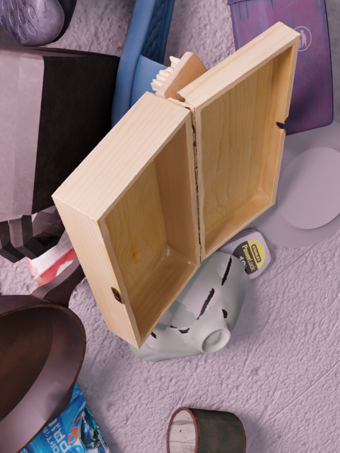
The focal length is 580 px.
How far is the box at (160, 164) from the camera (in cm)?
55.3
